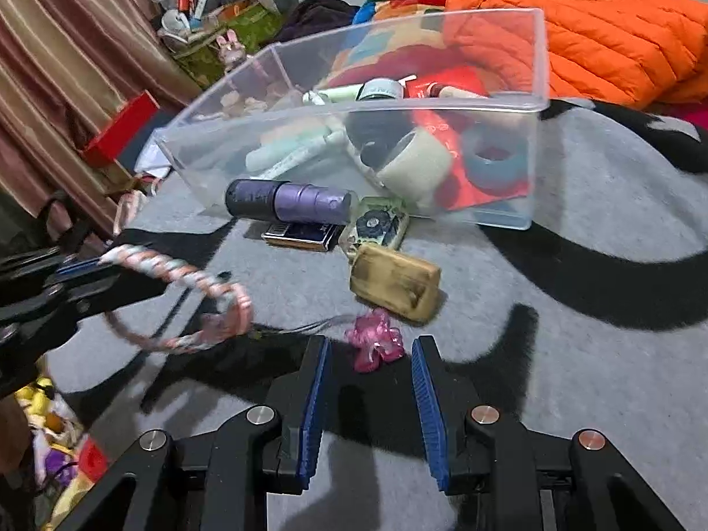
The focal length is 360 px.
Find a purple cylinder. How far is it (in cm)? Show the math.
Location: (288, 197)
Endpoints: (285, 224), (290, 182)
Size in the image = √((290 - 285)² + (224 - 182)²) = 42 px
Actual size ≈ 2.4 cm
Distance from the camera = focal length · actual size / size in the image = 360 · 2.4 / 42 = 20.6 cm
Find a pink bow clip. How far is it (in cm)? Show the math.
Location: (375, 336)
Endpoints: (362, 314), (382, 363)
Size in the image = √((382 - 362)² + (363 - 314)²) = 53 px
Actual size ≈ 2.4 cm
Distance from the camera = focal length · actual size / size in the image = 360 · 2.4 / 53 = 16.3 cm
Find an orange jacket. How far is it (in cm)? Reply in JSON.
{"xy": [595, 27], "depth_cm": 31.5}
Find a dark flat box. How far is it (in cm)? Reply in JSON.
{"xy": [300, 233], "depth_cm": 20.7}
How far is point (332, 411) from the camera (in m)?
0.138
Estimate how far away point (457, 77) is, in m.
0.231
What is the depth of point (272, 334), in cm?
17.5
